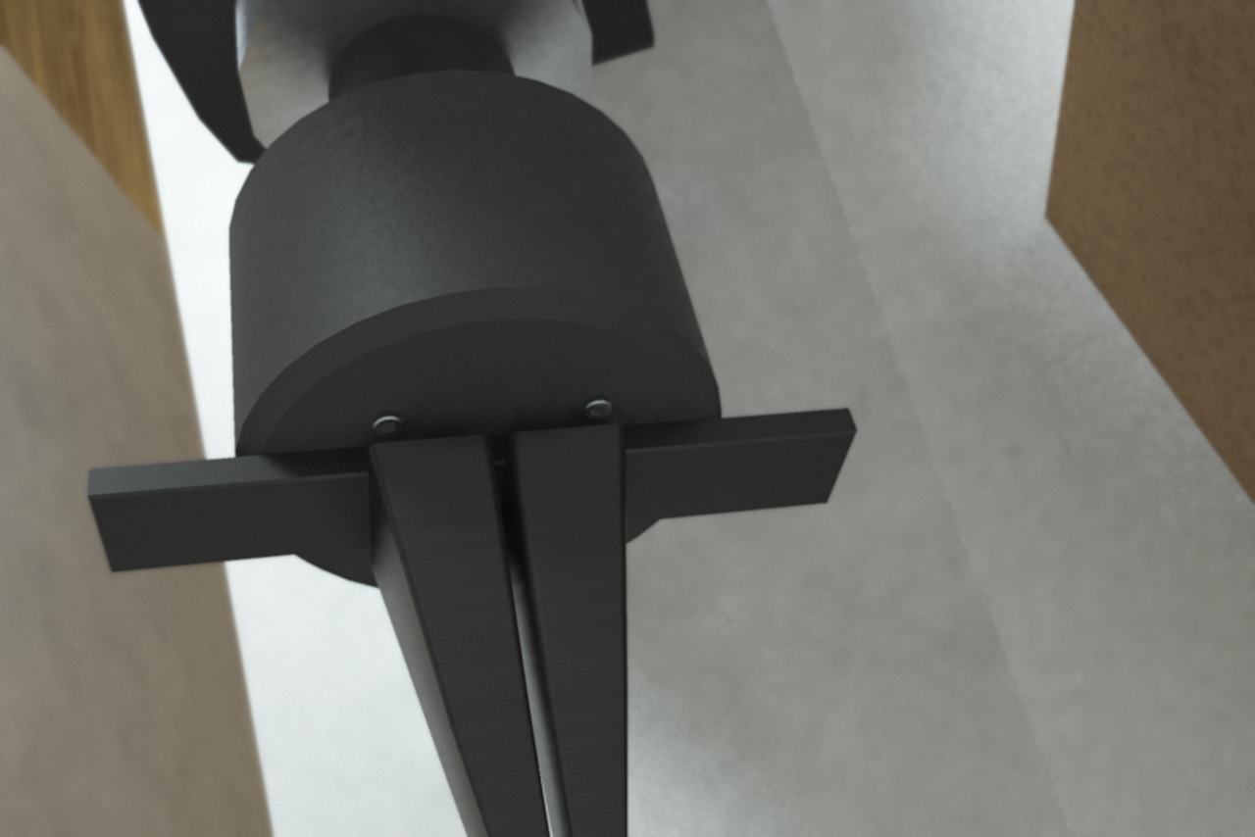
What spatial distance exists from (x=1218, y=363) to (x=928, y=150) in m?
0.12

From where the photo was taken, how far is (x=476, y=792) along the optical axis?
185mm

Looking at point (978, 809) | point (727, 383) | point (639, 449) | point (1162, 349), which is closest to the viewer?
point (639, 449)

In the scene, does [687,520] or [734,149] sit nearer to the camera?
[687,520]

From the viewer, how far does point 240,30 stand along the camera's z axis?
0.943 feet

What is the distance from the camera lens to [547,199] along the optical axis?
0.22 metres

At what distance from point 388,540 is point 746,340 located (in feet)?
0.69

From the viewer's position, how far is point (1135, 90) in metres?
0.32

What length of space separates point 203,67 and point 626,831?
0.677 feet

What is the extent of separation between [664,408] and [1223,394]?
184 mm

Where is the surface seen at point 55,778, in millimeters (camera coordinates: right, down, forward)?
(-266, 168, 626)

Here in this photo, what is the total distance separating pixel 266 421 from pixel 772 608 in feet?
0.61

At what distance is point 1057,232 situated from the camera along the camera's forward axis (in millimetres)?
398

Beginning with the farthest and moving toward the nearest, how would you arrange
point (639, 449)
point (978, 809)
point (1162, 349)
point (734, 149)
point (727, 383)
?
point (734, 149), point (727, 383), point (1162, 349), point (978, 809), point (639, 449)

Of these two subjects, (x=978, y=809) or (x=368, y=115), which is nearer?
(x=368, y=115)

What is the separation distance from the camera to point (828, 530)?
369mm

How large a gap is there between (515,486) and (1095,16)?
7.84 inches

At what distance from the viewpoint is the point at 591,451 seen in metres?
0.21

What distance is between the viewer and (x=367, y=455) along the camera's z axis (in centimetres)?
21.7

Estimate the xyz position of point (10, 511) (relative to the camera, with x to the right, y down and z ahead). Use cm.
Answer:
(-31.2, 4.7, 68.0)

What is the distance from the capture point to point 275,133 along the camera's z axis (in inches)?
11.71

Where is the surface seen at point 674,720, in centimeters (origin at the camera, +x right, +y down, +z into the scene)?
(1.2, 7.9, 35.3)
